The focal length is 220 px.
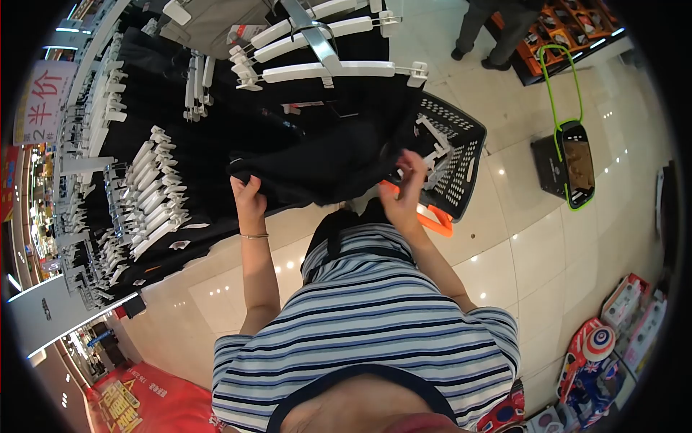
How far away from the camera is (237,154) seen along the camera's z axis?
0.279m

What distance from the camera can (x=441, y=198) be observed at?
1.028 metres

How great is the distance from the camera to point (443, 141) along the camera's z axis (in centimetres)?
108.8

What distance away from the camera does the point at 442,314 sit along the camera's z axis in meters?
0.215

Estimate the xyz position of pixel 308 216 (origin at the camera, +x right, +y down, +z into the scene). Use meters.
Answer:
(-0.232, -0.003, 1.574)

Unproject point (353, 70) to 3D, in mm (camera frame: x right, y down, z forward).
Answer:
(17, -205, 262)

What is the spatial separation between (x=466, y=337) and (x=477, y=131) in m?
0.945

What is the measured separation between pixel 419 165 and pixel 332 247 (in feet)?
0.828

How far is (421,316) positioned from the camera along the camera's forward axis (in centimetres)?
21.8

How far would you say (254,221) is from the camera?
0.361 metres

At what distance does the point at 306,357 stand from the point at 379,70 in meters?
0.366

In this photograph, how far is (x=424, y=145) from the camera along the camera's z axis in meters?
1.107

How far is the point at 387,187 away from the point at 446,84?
1.403m

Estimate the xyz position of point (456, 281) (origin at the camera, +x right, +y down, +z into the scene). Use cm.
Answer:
(22.7, 12.7, 38.3)

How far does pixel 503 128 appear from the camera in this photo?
115.2 cm

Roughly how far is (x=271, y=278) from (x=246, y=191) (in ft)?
0.642

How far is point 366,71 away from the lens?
0.859 ft
